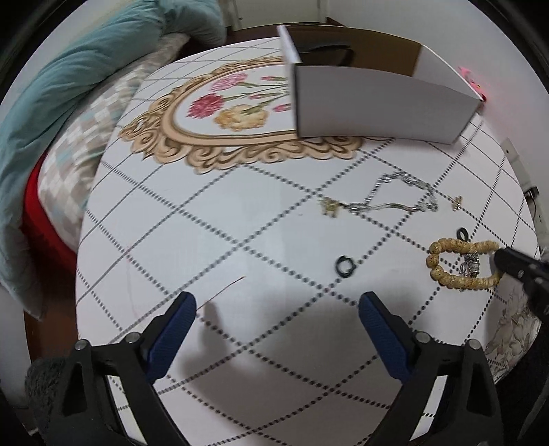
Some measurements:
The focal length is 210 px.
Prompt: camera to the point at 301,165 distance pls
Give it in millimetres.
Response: 156 mm.

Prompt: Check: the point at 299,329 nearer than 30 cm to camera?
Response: yes

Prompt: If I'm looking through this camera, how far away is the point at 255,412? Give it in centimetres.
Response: The depth is 10.2 cm.

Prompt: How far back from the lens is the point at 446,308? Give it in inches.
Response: 4.3 in.

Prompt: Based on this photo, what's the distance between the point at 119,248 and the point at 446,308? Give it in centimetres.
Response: roughly 27.1 cm

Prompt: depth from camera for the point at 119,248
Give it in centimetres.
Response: Approximately 14.9 cm.

